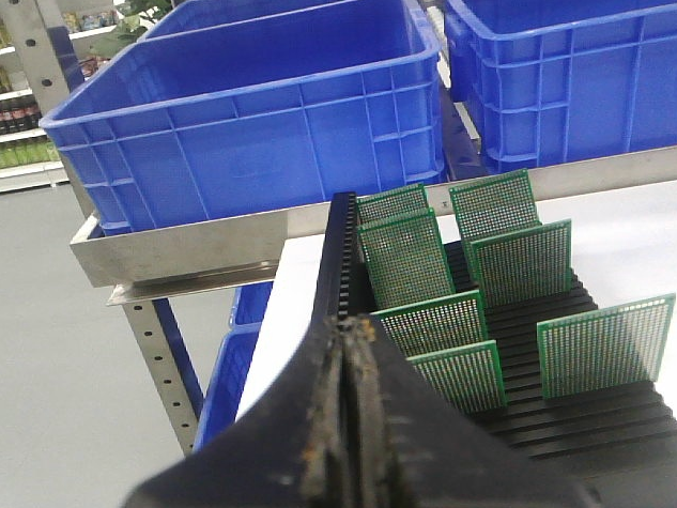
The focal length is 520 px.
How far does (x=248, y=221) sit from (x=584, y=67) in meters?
0.385

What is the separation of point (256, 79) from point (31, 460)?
1288 mm

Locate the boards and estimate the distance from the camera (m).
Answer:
[404, 256], 0.393 m

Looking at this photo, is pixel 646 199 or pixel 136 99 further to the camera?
pixel 136 99

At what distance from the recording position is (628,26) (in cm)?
48.2

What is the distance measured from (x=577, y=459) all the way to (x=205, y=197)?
1.517 feet

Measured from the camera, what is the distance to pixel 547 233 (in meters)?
0.324

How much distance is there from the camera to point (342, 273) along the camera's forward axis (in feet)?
1.078

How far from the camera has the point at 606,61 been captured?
504 mm

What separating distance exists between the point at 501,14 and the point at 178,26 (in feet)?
1.903

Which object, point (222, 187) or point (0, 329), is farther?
point (0, 329)

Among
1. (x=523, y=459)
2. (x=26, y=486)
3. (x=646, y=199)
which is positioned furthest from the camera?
(x=26, y=486)

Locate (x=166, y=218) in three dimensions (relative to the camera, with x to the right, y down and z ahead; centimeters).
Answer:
(-20.2, -4.2, 61.7)

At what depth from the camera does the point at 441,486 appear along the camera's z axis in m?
0.058

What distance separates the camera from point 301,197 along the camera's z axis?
60.0cm

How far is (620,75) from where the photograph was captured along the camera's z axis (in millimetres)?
513

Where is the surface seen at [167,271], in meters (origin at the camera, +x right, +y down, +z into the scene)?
(-0.210, 0.021, 0.647)

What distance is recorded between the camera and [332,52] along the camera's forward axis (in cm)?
79.0
